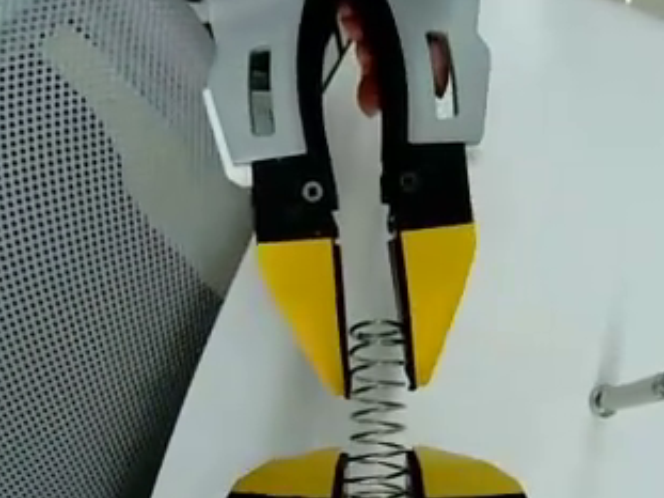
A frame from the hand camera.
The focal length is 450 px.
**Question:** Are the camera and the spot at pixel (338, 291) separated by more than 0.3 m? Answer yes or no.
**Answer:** no

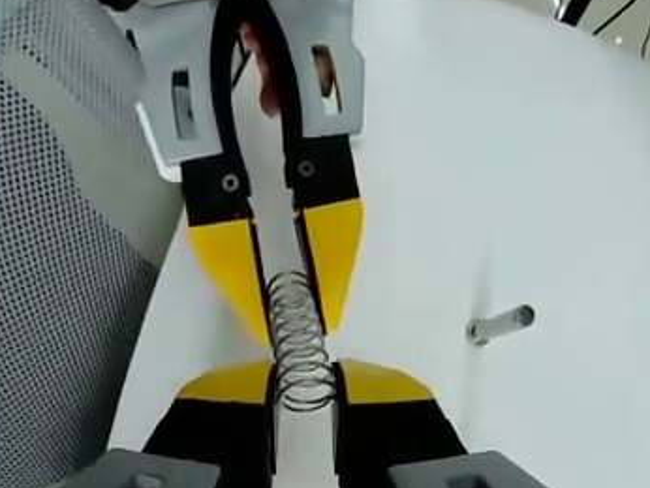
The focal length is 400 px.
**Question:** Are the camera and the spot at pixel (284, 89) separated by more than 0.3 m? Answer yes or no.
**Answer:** no

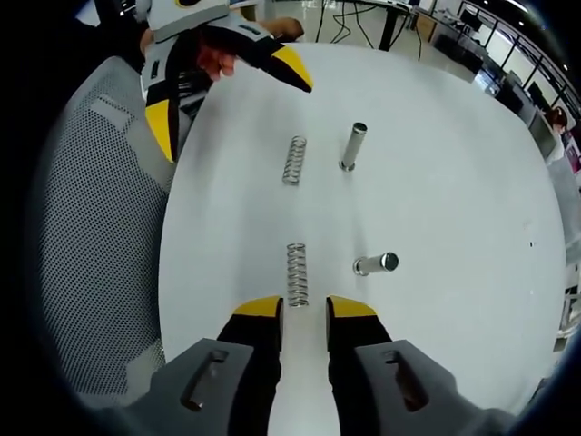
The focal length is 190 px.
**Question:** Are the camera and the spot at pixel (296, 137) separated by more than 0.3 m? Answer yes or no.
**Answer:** no

